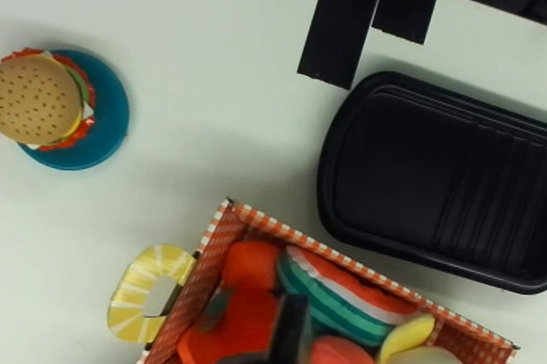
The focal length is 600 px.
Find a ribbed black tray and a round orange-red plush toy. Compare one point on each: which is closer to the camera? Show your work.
Ribbed black tray: pixel (390, 178), depth ≈ 55.1 cm
Round orange-red plush toy: pixel (249, 264), depth ≈ 49.1 cm
Compare the depths: 49.1 < 55.1
Closer to the camera: round orange-red plush toy
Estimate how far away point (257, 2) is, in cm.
51.8
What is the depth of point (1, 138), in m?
0.51
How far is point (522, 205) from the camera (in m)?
0.57
